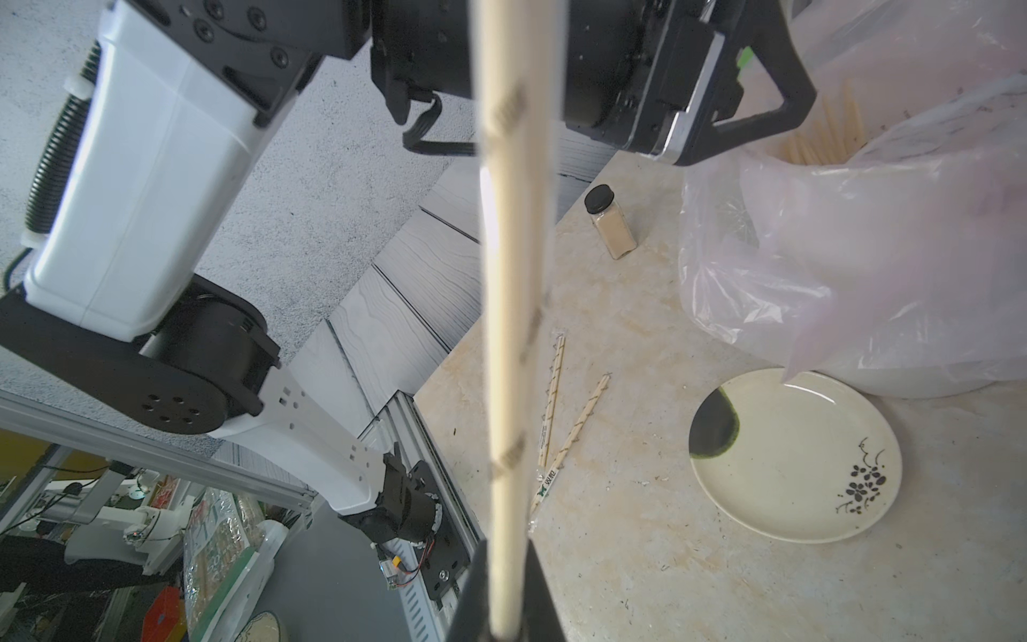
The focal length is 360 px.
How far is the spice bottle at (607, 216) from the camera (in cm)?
54.0
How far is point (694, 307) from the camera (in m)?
0.25
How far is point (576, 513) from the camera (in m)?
0.41
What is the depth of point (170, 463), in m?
0.58
